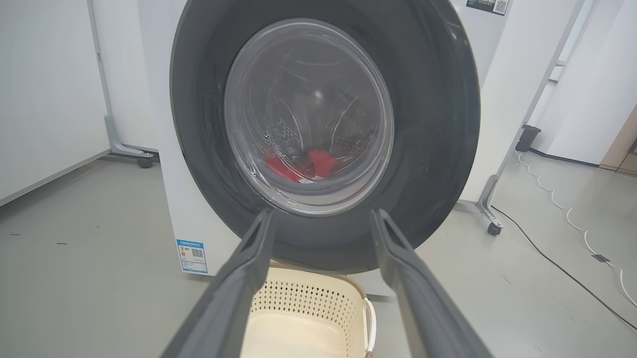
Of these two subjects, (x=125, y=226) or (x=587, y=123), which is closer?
(x=125, y=226)

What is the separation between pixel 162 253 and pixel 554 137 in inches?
131.70

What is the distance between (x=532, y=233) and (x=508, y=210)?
19.2 centimetres

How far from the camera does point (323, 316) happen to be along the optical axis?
54.3 cm

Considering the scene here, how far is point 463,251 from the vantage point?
93.3 centimetres

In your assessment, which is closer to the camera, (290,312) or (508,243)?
(290,312)

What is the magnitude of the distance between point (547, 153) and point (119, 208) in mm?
3444

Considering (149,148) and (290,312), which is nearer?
(290,312)

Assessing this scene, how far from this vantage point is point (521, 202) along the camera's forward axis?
55.25 inches

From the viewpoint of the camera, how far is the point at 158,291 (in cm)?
53.8

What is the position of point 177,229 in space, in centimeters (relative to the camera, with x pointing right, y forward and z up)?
(-31.8, 54.3, -9.1)

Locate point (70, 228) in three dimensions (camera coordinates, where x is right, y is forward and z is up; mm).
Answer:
(-646, 607, -102)

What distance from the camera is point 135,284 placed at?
53.8 cm

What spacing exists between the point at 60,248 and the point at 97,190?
0.261 meters

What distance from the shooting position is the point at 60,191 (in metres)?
0.707

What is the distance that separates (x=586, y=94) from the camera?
2.129 meters

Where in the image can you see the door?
[438, 125]

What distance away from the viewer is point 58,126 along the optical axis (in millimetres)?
740
